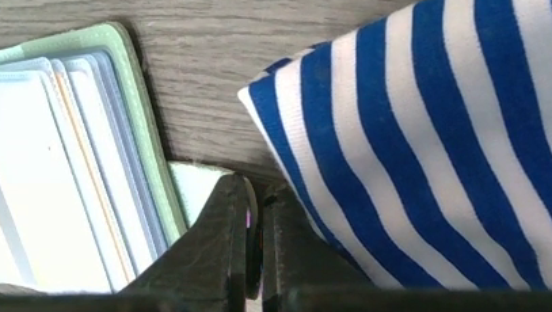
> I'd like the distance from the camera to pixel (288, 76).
0.094 meters
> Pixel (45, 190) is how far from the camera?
0.197 meters
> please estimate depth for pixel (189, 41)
0.148 meters
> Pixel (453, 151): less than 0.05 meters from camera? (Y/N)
N
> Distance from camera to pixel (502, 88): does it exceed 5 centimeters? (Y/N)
Y
